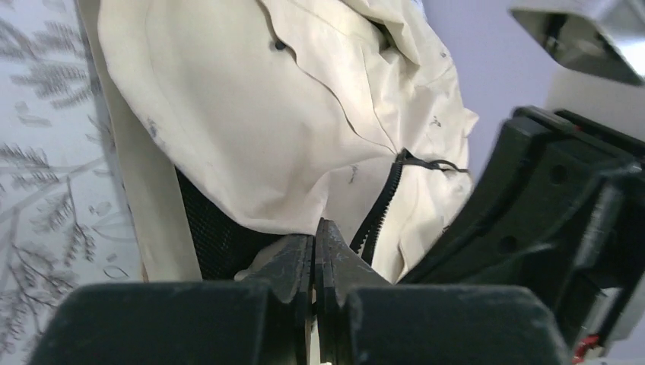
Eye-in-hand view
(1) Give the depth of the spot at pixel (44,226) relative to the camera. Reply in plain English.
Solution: From where the picture was taken, the spot at pixel (44,226) is about 12.5 cm away.
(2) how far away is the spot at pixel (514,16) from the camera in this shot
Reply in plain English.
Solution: Along the camera's viewing axis, the spot at pixel (514,16) is 12.8 cm out.
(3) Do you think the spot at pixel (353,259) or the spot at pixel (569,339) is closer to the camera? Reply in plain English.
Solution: In this photo, of the spot at pixel (353,259) and the spot at pixel (569,339), the one closer to the camera is the spot at pixel (353,259).
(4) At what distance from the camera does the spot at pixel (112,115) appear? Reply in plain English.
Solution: The spot at pixel (112,115) lies at roughly 15.3 cm from the camera.
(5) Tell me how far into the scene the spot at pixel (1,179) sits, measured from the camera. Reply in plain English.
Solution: The camera sees the spot at pixel (1,179) at a depth of 11.8 cm.
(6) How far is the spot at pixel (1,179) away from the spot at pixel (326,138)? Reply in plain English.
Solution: The estimated distance from the spot at pixel (326,138) to the spot at pixel (1,179) is 21.0 cm.
